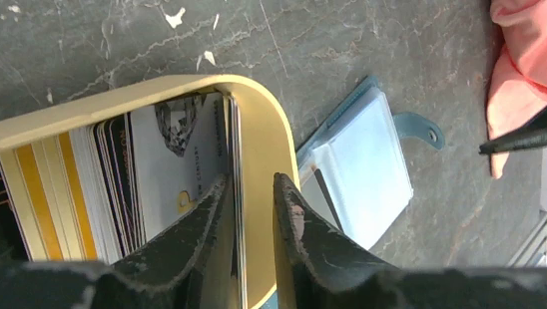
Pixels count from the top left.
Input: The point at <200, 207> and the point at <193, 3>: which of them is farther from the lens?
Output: The point at <193, 3> is further.
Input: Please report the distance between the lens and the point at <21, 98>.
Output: About 0.149 metres from the camera.
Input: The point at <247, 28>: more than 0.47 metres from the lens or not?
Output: no
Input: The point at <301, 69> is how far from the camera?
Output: Close to 0.250 metres.
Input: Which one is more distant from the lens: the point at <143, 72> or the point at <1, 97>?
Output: That would be the point at <143, 72>.
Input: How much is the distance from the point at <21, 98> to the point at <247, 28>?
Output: Best guess: 0.111 metres.
